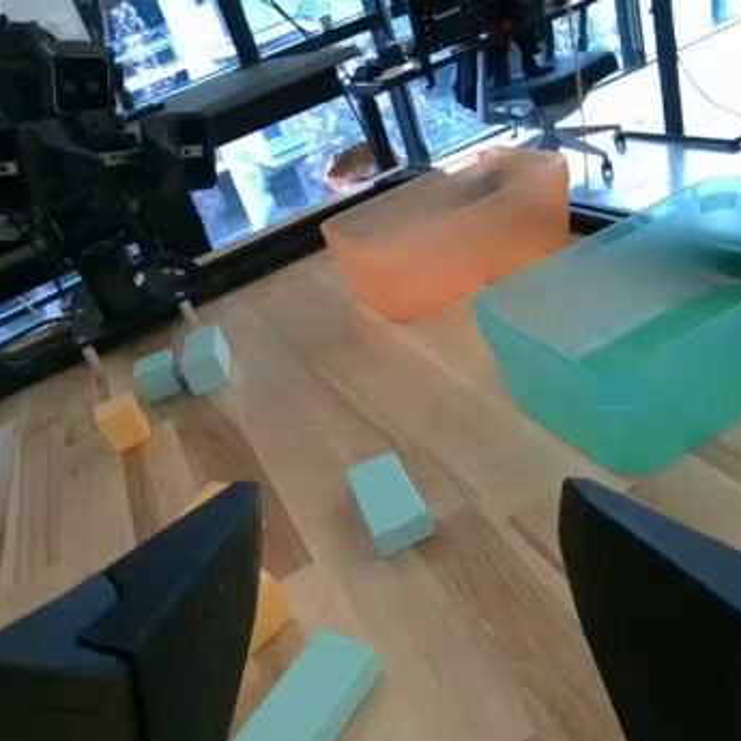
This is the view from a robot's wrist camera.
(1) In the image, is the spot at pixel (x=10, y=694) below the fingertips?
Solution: yes
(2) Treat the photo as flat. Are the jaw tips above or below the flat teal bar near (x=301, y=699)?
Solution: above
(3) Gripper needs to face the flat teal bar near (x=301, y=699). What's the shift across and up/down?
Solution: 31 millimeters left, 154 millimeters down
